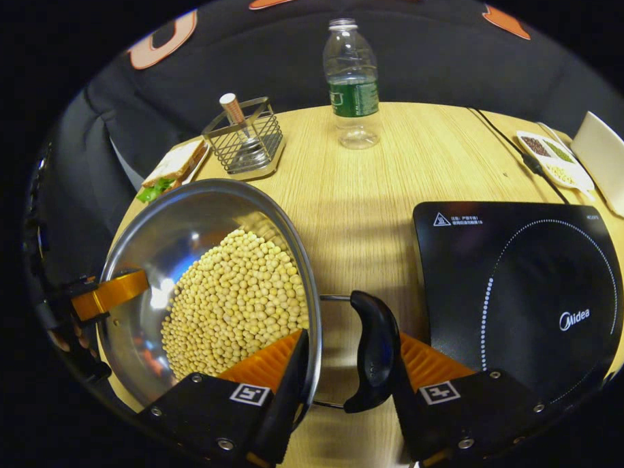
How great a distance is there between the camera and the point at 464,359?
0.344 ft

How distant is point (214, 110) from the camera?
17.93 inches

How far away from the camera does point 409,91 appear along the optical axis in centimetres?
34.2

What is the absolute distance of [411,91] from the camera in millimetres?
340
